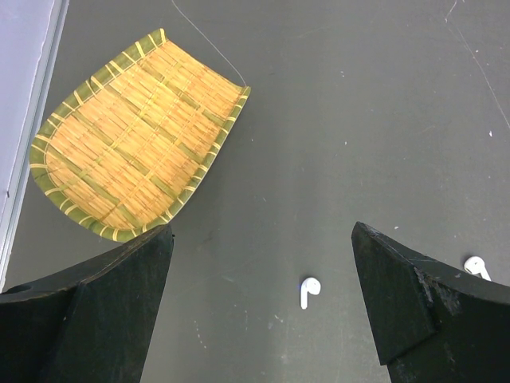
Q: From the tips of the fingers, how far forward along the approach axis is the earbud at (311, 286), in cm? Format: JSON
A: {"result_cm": 5}
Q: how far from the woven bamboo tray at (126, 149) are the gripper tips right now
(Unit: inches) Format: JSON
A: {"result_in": 10}
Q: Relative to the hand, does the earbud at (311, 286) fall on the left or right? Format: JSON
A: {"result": "right"}
